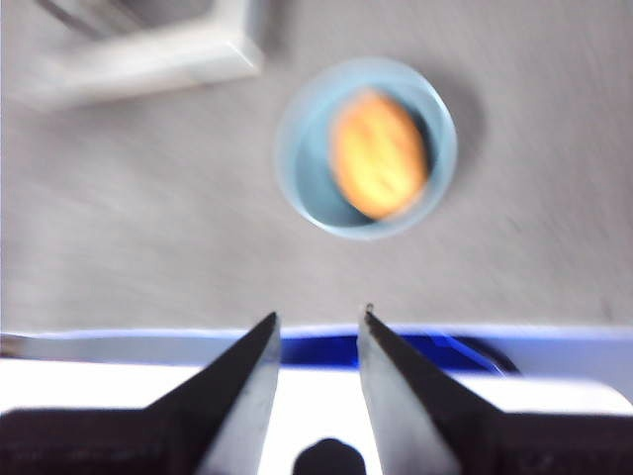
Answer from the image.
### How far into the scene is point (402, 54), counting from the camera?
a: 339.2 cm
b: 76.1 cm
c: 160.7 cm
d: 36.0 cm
d: 36.0 cm

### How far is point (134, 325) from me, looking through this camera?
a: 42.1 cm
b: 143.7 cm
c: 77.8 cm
a: 42.1 cm

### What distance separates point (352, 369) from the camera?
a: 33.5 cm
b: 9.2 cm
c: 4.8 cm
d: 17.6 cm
a: 33.5 cm

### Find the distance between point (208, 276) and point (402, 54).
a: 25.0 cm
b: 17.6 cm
a: 25.0 cm

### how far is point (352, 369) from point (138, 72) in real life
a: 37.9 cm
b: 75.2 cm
a: 37.9 cm

